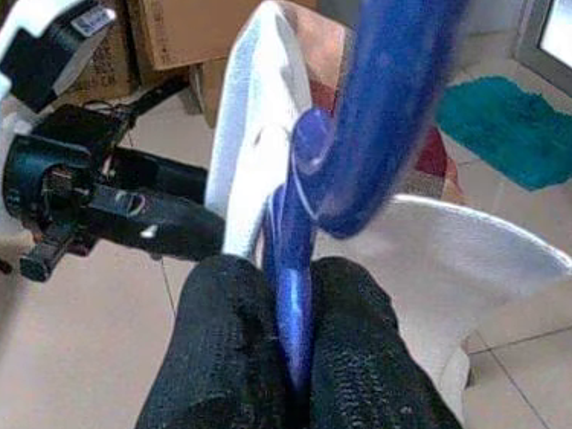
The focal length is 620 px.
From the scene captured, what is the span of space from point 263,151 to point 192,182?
0.488 feet

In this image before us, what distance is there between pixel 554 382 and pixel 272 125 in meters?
1.025

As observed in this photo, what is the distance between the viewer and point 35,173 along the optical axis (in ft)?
0.790

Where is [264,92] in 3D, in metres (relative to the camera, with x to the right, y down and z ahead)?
(-0.005, -0.028, 0.144)

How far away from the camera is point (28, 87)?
0.739 ft

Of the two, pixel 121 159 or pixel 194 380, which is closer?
pixel 194 380

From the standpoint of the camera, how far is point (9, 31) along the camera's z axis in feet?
0.709

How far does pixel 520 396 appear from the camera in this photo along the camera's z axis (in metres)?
0.992

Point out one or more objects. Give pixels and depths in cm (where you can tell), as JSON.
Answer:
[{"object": "beige tiled floor", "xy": [23, 380]}, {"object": "teal mat", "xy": [520, 132]}, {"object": "white cloth garment", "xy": [261, 107], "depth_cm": 13.8}, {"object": "blue plastic hanger", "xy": [398, 48]}]

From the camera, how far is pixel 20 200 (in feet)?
0.801

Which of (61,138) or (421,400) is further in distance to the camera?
(61,138)

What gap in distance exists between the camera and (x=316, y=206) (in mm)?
63

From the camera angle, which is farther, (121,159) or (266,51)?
(121,159)

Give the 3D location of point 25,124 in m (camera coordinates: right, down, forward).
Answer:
(-0.107, -0.037, 0.245)

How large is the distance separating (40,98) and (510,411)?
0.936m

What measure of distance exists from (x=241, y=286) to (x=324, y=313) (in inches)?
0.43

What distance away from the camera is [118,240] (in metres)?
0.246

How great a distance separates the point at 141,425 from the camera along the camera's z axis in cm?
6.4
